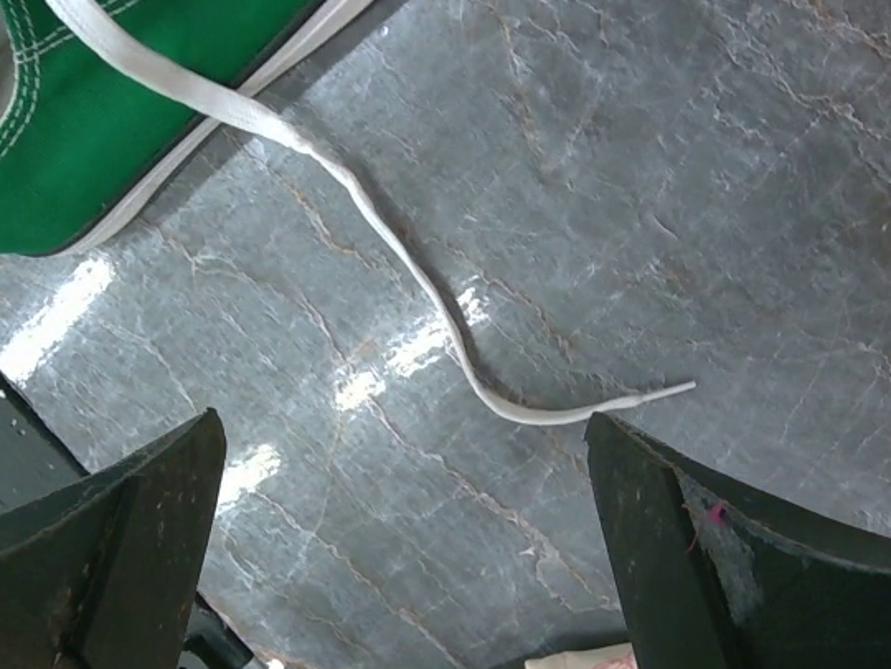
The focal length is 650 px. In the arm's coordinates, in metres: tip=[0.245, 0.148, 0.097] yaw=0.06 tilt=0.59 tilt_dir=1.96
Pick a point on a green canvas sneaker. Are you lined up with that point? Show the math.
Green canvas sneaker: at (4, 85)
Going straight down, the gripper lands at: (458, 328)
Gap right in the image ≈ -0.121 m
Gap up in the image ≈ 0.080 m
Image right, in the arm's axes = (cos(yaw), sin(yaw)) = (cos(0.06), sin(0.06)) = (0.998, 0.060)
Image up, in the arm's axes = (-sin(yaw), cos(yaw)) = (-0.060, 0.998)
Move = gap right · image right + gap up · image up = -0.121 · (0.998, 0.060) + 0.080 · (-0.060, 0.998) = (-0.126, 0.073) m
New position = tip + move = (0.245, 0.148) + (-0.126, 0.073) = (0.119, 0.221) m
Distance to move = √((-0.126)² + 0.073²) = 0.146 m
Lined up (within 0.02 m)? 0.146 ≥ 0.02, so no
